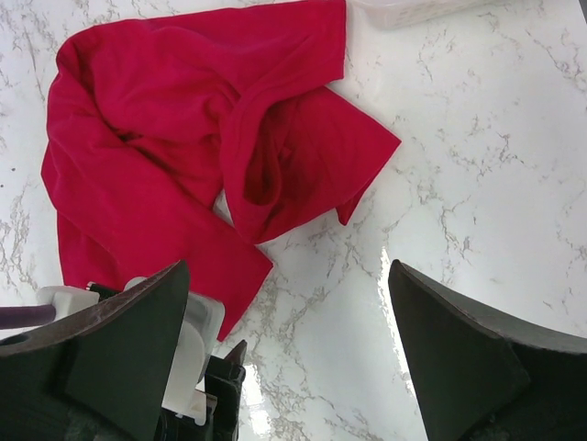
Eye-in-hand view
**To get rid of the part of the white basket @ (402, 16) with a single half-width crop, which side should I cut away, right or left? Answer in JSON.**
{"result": "right"}

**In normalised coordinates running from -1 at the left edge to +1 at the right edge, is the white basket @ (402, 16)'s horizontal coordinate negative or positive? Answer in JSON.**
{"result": "positive"}

